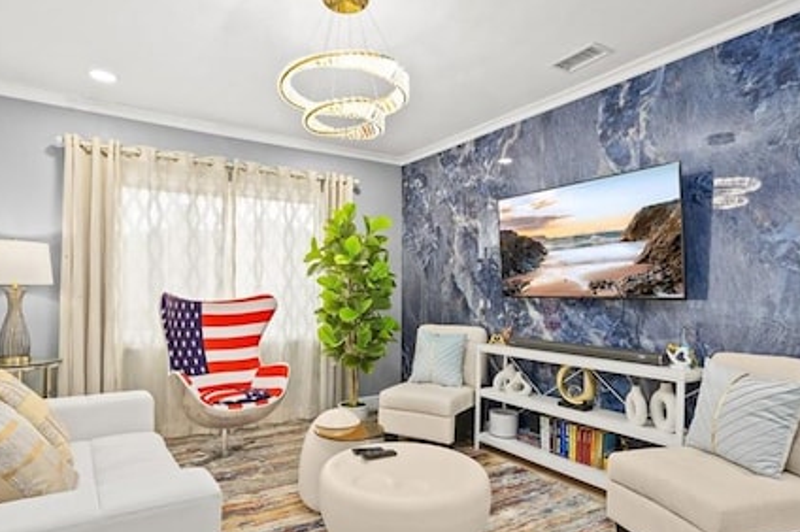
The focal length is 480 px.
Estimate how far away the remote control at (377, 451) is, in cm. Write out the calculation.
Opposite edges: (354, 454), (395, 449)
Physical span parallel to the image plane: about 19.5 cm
Apparent span = sqrt((395 - 354)^2 + (454 - 449)^2) = 41 px
Depth = focal length * physical span / apparent span = 480 * 19.5 / 41 = 228.3 cm
